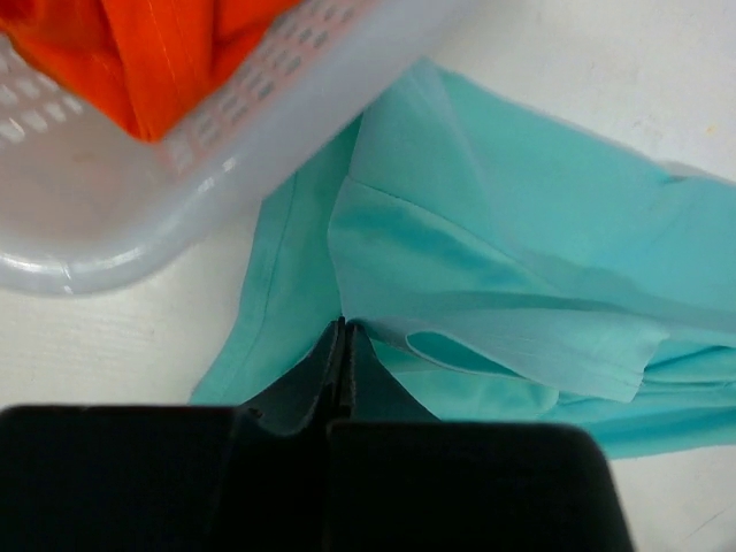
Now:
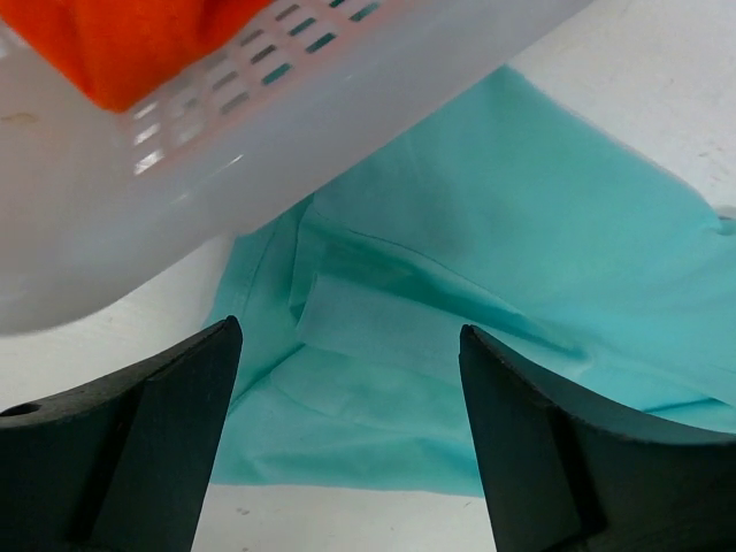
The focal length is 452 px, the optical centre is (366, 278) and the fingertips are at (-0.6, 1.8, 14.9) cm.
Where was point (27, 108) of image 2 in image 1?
[86, 151]
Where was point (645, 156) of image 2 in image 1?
[588, 130]
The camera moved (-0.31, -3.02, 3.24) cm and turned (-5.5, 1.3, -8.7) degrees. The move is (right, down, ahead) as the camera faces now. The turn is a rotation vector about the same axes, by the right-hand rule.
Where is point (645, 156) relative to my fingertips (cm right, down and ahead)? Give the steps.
Same point in image 1: (588, 130)
Lens distortion: small
With the camera's turn undone = (588, 130) rotated by (5.5, -1.3, 8.7) degrees = (606, 118)
Disparity in x = 606 − 645 = -39 px
Pixels from centre = 606 − 366 = 240 px
Depth = (focal length × move right − pixels from centre × move ahead) / disparity = (452 × (-0.31) − 240 × 3.24) / (-39) = (-140.12 − 777.6) / (-39) = -917.72 / (-39) = 23.5 cm
Right of the camera ≈ 14.7 cm
Down from the camera ≈ -6.4 cm
Offset = (right, down, depth) − fingertips = (14.7, -6.4, 23.5) − (-0.6, 1.8, 14.9) = (15.3, -8.2, 8.6) cm
Would closing now pinch that exact spot? no
